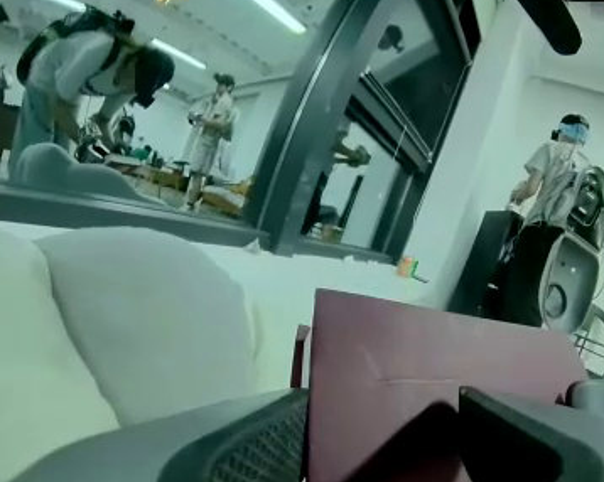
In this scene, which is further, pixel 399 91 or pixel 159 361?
pixel 399 91

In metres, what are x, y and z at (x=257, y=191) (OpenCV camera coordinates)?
(-0.160, -0.175, 0.937)

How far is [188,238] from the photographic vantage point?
69.4 cm

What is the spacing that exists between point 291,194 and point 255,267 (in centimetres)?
26.1

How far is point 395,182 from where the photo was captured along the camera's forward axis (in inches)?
61.77

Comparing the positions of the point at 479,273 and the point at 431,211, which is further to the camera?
the point at 479,273

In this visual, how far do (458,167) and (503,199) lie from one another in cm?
109.5

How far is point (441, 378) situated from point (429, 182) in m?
1.58

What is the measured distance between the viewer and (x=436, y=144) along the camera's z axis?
1.40 metres

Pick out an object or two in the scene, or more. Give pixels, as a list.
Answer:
- book (407, 413)

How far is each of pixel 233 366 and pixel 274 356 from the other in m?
0.07

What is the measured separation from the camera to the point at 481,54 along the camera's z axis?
1.26m

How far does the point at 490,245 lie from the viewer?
1.58m

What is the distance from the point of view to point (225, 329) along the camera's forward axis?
33.4 centimetres

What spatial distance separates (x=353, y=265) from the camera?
116.3 cm

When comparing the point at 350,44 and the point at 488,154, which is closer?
the point at 350,44

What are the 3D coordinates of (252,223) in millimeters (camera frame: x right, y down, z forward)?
(-175, -62, 931)

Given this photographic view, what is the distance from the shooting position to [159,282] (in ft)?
0.90
